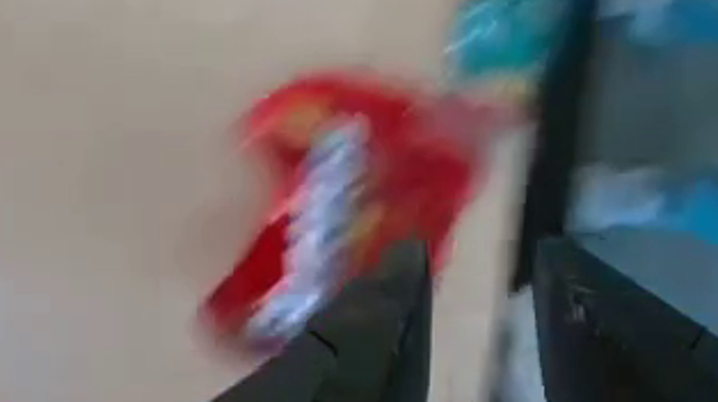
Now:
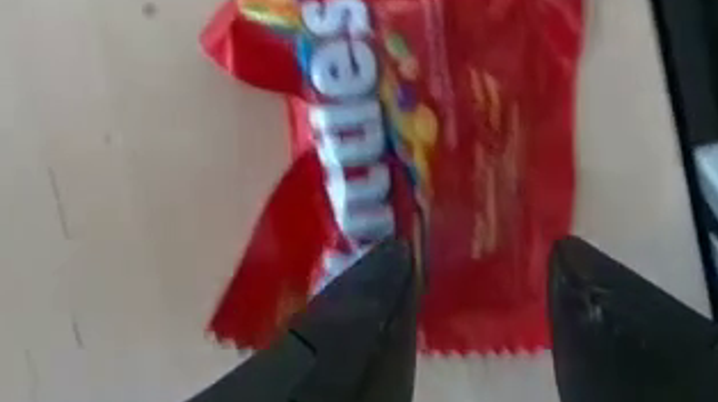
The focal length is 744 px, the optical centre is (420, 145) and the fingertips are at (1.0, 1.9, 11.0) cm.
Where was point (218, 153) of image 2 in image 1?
[219, 206]
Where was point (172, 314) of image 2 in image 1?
[160, 296]
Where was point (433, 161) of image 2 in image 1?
[359, 254]
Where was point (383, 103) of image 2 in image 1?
[344, 211]
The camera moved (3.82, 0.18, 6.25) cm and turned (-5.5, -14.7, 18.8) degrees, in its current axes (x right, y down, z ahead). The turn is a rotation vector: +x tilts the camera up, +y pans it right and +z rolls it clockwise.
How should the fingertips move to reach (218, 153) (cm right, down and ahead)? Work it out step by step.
In image 1: (219, 206)
Lens distortion: small
Without the rotation = (219, 206) rotated by (5.5, 14.7, -18.8) degrees = (430, 163)
Disparity in x = 430 − 218 = 212 px
Pixels from centre = 430 − 420 = 10 px
Depth = (focal length × move right − pixels from centre × move ahead) / disparity = (744 × 3.82 − 10 × 6.25) / 212 = (2842.08 − 62.5) / 212 = 2779.58 / 212 = 13.1 cm
Right of the camera = (x − centre x) × depth / focal length = (218 − 420) × 13.1 / 744 = -3.6 cm
Down from the camera = (y − centre y) × depth / focal length = (153 − 145) × 13.1 / 744 = 0.1 cm
Offset = (right, down, depth) − fingertips = (-3.6, 0.1, 13.1) − (1.0, 1.9, 11.0) = (-4.6, -1.8, 2.1) cm
Between the fingers? no
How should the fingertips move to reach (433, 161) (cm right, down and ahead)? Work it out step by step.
In image 1: (359, 254)
Lens distortion: small
Without the rotation = (359, 254) rotated by (5.5, 14.7, -18.8) degrees = (575, 166)
Disparity in x = 575 − 433 = 142 px
Pixels from centre = 575 − 420 = 155 px
Depth = (focal length × move right − pixels from centre × move ahead) / disparity = (744 × 3.82 − 155 × 6.25) / 142 = (2842.08 − 968.75) / 142 = 1873.33 / 142 = 13.2 cm
Right of the camera = (x − centre x) × depth / focal length = (433 − 420) × 13.2 / 744 = 0.2 cm
Down from the camera = (y − centre y) × depth / focal length = (161 − 145) × 13.2 / 744 = 0.3 cm
Offset = (right, down, depth) − fingertips = (0.2, 0.3, 13.2) − (1.0, 1.9, 11.0) = (-0.8, -1.6, 2.2) cm
Between the fingers? no
